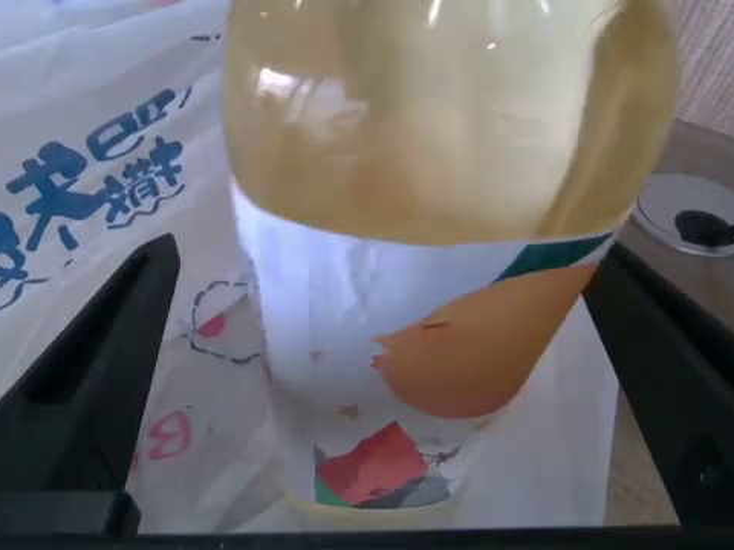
### depth of the spot at <2, 330>
A rough figure will do.
13 centimeters.

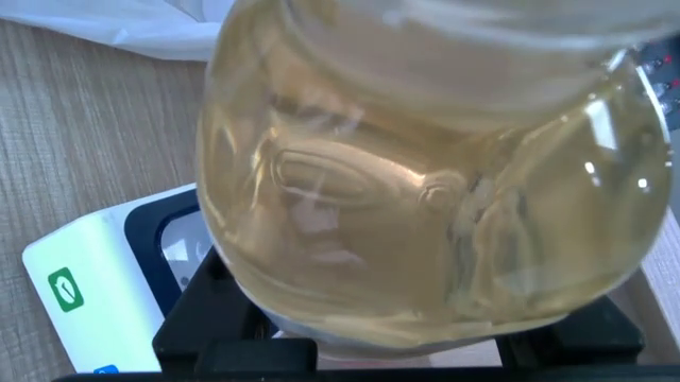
### depth of the spot at <78, 236>
A rough figure will do.
14 centimeters.

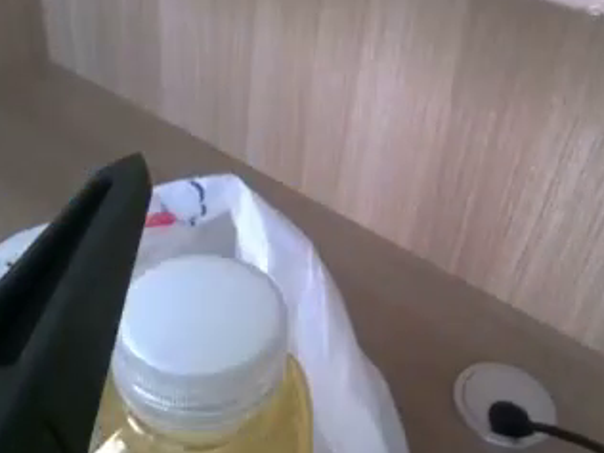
### depth of the spot at <151, 346>
A rough figure will do.
14 centimeters.

